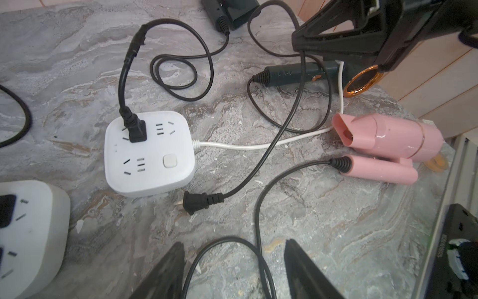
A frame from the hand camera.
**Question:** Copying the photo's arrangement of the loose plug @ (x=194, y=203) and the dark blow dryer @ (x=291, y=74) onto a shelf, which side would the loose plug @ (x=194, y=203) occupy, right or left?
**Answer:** Left

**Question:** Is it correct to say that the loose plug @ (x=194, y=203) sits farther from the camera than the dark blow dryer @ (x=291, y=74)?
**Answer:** No

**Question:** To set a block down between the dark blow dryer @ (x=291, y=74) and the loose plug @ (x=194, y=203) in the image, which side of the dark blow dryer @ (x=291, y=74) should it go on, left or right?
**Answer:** Left

